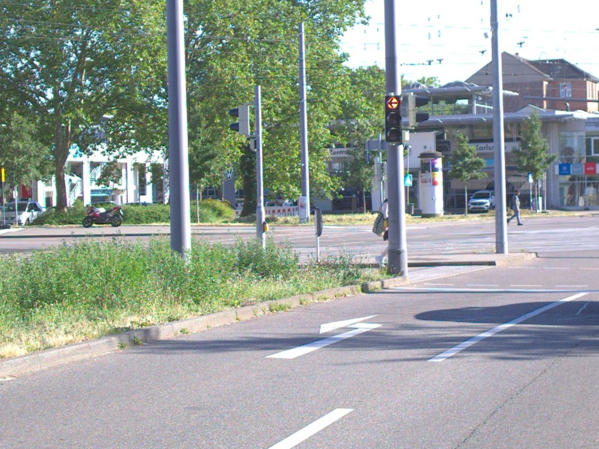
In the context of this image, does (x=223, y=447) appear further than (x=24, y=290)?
No

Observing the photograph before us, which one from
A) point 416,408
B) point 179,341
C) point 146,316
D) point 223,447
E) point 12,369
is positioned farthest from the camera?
point 146,316

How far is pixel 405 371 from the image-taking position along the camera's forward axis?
12.9 meters

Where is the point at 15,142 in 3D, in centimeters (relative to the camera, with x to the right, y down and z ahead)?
(-1453, -414, 7959)

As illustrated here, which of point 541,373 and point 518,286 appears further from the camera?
point 518,286

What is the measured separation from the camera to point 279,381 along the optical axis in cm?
1225

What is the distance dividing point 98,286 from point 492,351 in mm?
5468

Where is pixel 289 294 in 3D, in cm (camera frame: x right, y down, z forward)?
(-12, 87, 1944)

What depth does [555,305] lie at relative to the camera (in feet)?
65.7

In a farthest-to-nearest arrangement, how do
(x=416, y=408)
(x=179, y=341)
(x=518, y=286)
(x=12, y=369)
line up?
1. (x=518, y=286)
2. (x=179, y=341)
3. (x=12, y=369)
4. (x=416, y=408)

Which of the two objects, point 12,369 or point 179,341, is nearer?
point 12,369

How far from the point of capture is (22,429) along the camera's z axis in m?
9.81

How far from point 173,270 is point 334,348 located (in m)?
4.67

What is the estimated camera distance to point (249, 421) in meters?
10.2

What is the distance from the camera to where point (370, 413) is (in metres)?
10.5

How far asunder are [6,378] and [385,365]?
3285mm

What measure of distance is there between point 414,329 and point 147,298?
2.95m

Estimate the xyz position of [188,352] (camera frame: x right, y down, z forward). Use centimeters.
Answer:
(-103, 118, 1437)

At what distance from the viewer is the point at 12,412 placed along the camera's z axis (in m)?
10.5

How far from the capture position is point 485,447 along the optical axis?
924 centimetres

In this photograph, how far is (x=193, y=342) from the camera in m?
15.3

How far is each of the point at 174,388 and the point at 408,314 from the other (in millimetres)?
7194

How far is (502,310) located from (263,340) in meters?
4.84
